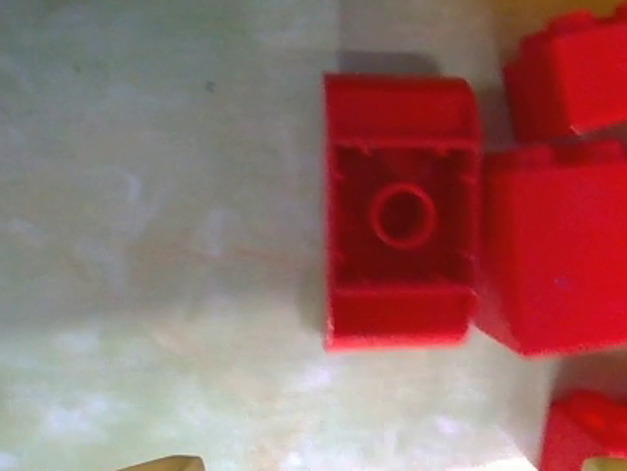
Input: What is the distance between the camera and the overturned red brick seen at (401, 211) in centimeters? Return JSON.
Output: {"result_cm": 13}
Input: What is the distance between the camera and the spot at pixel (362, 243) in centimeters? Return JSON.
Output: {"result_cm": 13}
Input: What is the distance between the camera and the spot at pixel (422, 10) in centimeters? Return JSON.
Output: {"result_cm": 15}
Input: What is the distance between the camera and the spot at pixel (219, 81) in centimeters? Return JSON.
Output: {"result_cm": 15}
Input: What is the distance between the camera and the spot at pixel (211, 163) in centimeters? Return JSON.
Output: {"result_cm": 15}
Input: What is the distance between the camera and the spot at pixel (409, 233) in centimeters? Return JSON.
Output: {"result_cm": 13}
